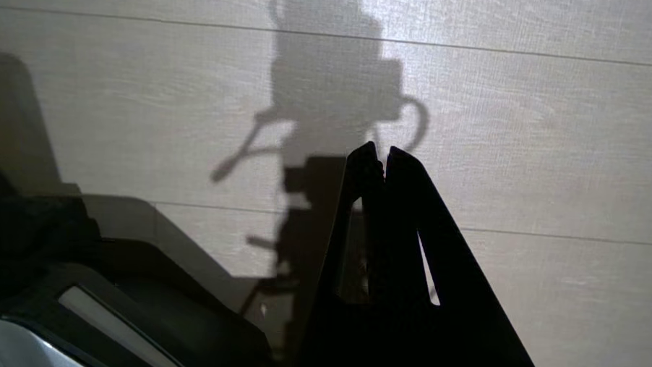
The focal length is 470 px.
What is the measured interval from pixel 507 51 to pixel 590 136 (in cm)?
13.1

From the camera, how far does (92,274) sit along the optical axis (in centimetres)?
36.8

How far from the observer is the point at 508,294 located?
54.4cm

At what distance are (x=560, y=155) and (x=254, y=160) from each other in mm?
334

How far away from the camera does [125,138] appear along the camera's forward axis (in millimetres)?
515

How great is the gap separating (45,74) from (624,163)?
2.062 ft

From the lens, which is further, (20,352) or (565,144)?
(565,144)

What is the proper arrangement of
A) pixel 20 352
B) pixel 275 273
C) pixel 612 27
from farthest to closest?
pixel 275 273, pixel 612 27, pixel 20 352

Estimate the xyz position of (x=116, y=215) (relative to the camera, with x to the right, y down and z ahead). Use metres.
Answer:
(-0.241, 0.036, 0.544)

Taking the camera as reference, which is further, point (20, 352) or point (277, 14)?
point (277, 14)

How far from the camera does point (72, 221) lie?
50.0 centimetres

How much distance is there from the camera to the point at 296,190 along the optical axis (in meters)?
0.52

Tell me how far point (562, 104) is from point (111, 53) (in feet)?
1.55

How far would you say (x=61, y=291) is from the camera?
0.33 metres

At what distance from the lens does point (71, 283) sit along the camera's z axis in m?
0.35

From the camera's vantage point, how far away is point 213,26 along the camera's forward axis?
1.556ft

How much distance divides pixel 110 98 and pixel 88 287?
9.01 inches

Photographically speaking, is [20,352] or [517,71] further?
[517,71]

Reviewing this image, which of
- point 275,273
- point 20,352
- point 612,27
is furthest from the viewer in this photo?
point 275,273

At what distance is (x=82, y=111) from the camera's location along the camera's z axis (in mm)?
509

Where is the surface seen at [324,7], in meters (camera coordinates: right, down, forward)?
(-0.002, -0.176, 0.462)

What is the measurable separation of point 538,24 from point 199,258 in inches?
17.72

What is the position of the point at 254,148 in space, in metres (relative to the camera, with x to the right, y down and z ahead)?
(-0.079, -0.038, 0.511)
